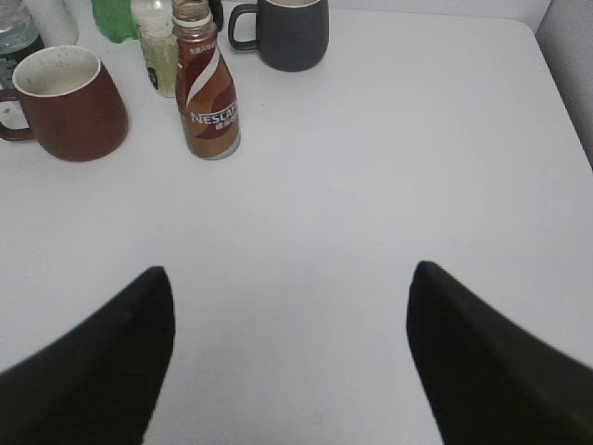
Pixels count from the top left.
<question>If you walked around to the far side and faced the camera, would the bottle at pixel (207, 95) be on your right or left relative to the cup?</question>
<answer>left</answer>
<question>If the camera image were flipped horizontally, on which side of the cup would the bottle at pixel (207, 95) appear, right or left?</question>
<answer>left</answer>
